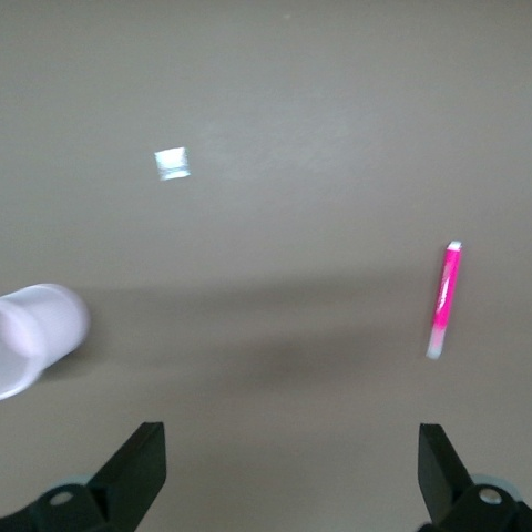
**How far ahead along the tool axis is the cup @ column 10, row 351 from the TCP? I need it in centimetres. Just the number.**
27.1

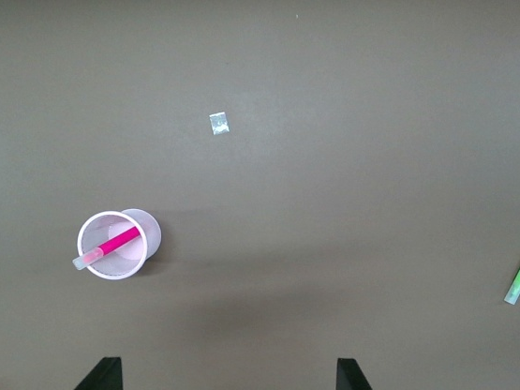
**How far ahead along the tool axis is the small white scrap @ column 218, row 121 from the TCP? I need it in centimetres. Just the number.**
39.2

